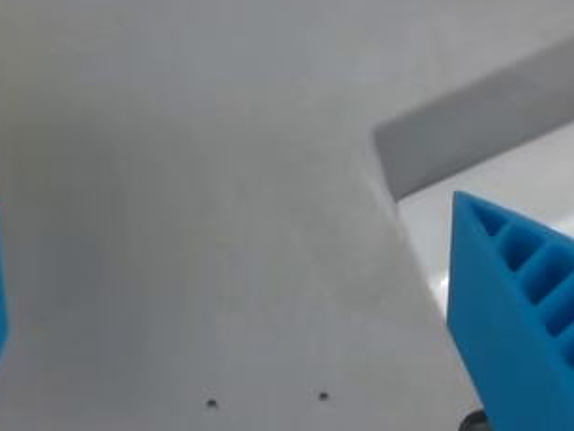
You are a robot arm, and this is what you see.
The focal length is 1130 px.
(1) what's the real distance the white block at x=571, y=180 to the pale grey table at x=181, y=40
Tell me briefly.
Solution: About 11.0cm.
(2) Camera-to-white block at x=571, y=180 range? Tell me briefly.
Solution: Maybe 30.3cm.
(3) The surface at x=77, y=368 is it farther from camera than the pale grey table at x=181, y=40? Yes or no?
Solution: Yes
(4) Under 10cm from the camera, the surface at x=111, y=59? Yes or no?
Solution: No
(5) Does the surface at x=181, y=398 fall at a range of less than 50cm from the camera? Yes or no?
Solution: Yes
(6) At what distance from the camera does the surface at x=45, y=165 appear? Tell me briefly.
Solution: I'd estimate 32.2cm.
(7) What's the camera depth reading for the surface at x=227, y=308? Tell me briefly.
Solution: Its depth is about 34.9cm.
